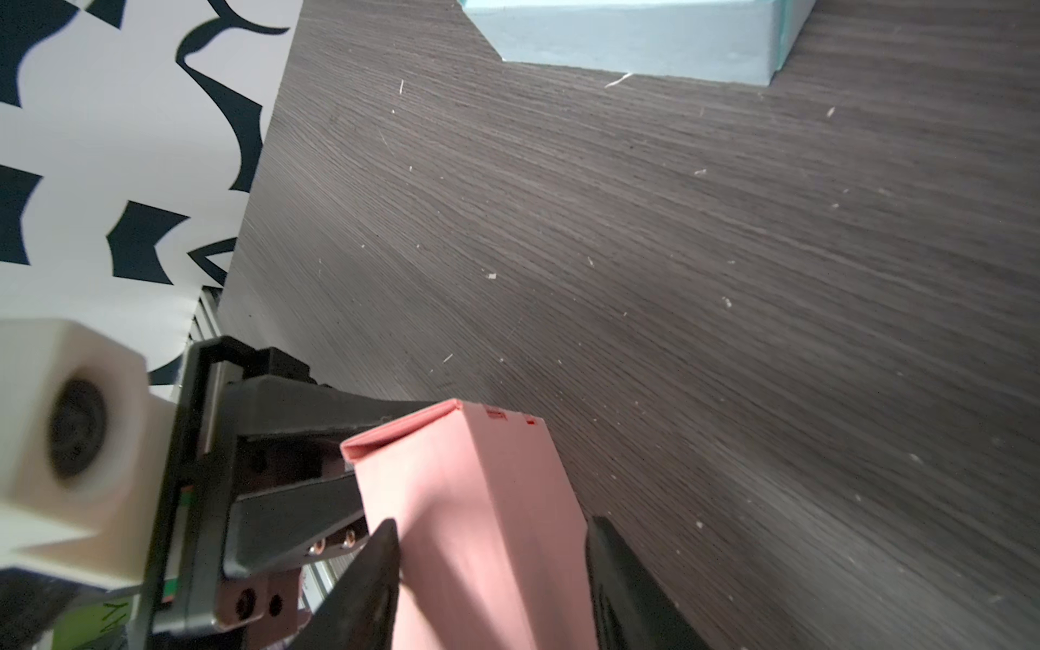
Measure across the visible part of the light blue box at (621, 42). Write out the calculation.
Real size ≈ 14.7 cm
Opposite edges: (489, 42), (793, 42)
Apparent size = 793 − 489 = 304 px
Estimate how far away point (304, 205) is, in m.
0.369
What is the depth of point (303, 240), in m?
0.365
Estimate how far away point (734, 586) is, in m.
0.137
